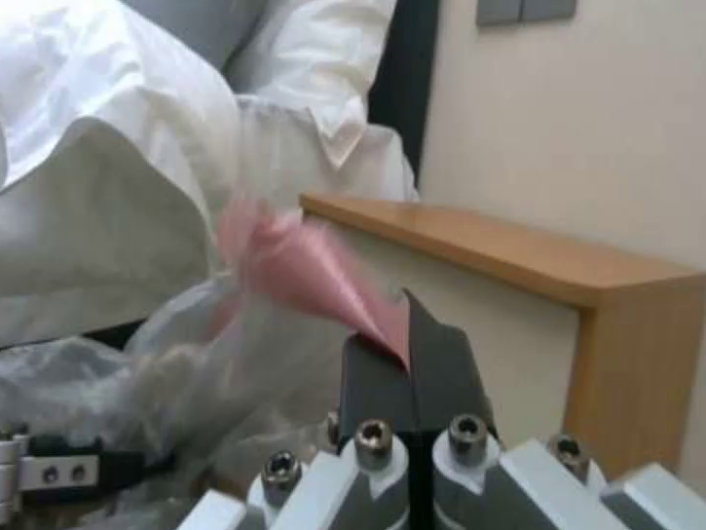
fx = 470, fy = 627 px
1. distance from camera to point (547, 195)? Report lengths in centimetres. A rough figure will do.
~72 centimetres
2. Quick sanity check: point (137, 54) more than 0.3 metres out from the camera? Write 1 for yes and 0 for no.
1
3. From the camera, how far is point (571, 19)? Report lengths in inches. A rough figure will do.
~27 inches
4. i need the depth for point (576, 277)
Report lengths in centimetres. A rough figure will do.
~37 centimetres
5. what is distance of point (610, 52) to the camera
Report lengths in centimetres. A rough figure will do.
~65 centimetres
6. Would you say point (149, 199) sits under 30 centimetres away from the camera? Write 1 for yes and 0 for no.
0
